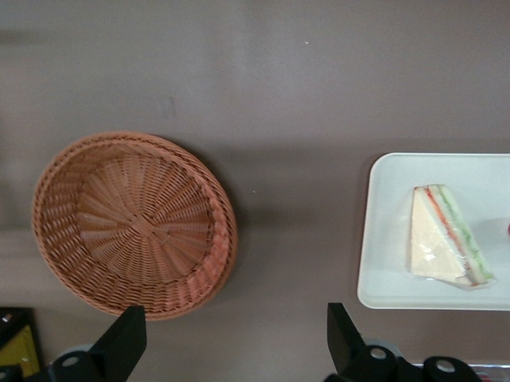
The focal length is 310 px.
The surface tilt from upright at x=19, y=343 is 1°.
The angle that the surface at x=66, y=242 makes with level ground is 57°.
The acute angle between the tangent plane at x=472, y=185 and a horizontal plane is 1°.
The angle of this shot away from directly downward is 16°.
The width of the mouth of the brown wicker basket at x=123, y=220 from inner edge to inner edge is 26.7 cm.
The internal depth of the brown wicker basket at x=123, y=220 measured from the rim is 5.1 cm.
